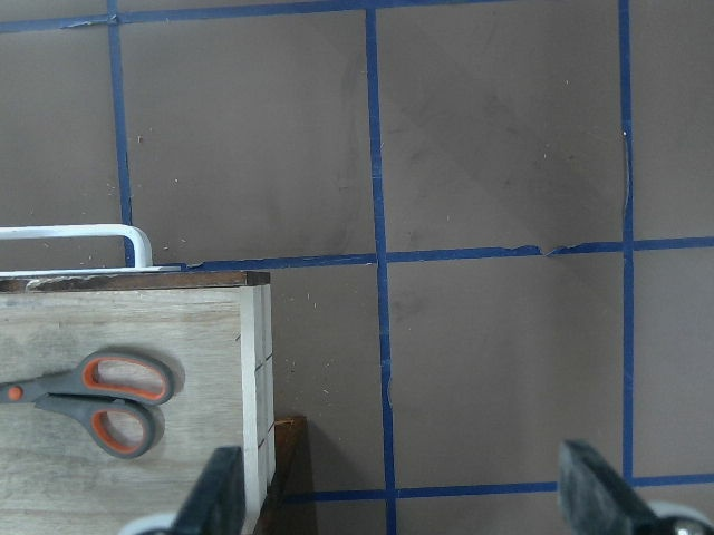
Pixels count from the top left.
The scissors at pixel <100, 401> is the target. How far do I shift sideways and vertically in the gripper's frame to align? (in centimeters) It's 20.4 centimeters to the left and 6.3 centimeters down.
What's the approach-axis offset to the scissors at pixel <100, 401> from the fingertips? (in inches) The scissors at pixel <100, 401> is 8.4 inches ahead.
